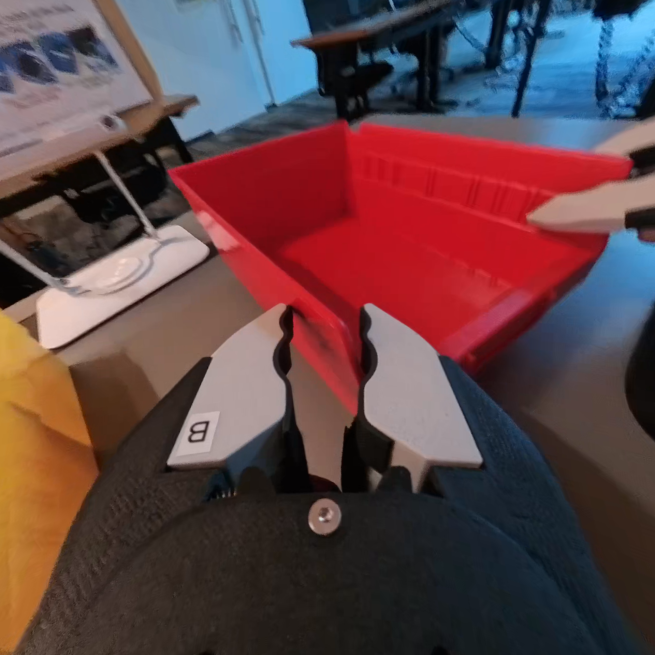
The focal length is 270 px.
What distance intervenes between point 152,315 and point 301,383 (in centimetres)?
22.1

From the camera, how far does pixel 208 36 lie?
3415 mm

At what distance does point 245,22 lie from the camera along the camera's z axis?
356.9cm

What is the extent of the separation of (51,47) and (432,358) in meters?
0.43

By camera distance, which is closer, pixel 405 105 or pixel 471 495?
pixel 471 495

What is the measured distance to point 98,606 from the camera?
0.04 meters

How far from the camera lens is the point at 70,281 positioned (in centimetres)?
40.8

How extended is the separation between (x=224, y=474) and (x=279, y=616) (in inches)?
1.16

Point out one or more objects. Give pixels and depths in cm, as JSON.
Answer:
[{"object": "framed board", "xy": [60, 71], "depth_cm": 26.3}, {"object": "white flat-based stand", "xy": [117, 280], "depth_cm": 38.0}, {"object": "red open-topped plastic bin", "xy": [407, 255], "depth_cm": 29.4}]

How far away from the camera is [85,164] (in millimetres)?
1233

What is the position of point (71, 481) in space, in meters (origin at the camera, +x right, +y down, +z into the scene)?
(-0.163, 0.098, 0.175)

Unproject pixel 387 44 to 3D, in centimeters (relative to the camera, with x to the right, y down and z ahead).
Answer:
(40.0, -187.9, 182.5)

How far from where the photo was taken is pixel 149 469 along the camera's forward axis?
0.199 ft

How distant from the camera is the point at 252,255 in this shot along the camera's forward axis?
15.0 cm

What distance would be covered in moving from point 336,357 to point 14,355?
0.26 metres

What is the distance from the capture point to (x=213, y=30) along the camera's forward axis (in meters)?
3.41

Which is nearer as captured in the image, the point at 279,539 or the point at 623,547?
the point at 279,539

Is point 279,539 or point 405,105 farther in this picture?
point 405,105
